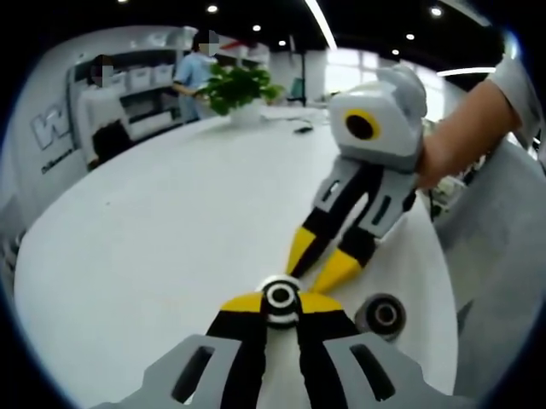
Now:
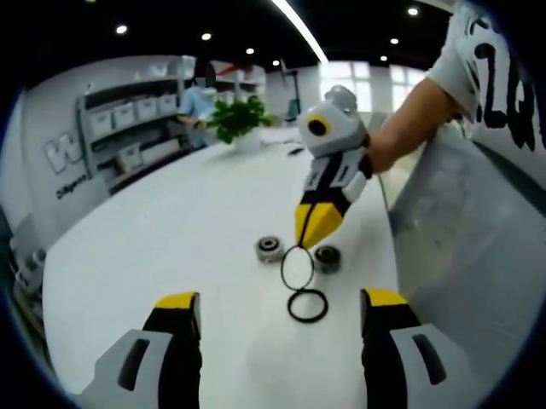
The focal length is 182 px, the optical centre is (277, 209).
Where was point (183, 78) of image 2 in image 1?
[183, 49]
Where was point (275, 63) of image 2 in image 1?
[281, 43]
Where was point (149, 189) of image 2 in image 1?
[125, 166]
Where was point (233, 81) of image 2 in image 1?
[235, 56]
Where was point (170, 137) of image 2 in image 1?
[162, 110]
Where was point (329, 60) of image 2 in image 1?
[338, 46]
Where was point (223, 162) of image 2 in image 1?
[215, 136]
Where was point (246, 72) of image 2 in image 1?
[250, 49]
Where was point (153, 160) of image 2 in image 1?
[143, 134]
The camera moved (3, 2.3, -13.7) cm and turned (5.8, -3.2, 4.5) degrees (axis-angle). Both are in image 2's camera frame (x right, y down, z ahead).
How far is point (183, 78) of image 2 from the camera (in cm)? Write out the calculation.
Same point in image 1: (183, 49)
Lens distortion: too large to triangulate
Depth ≈ 177.6 cm
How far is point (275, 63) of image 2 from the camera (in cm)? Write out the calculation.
Same point in image 1: (281, 43)
Lens distortion: too large to triangulate
Depth ≈ 385.9 cm
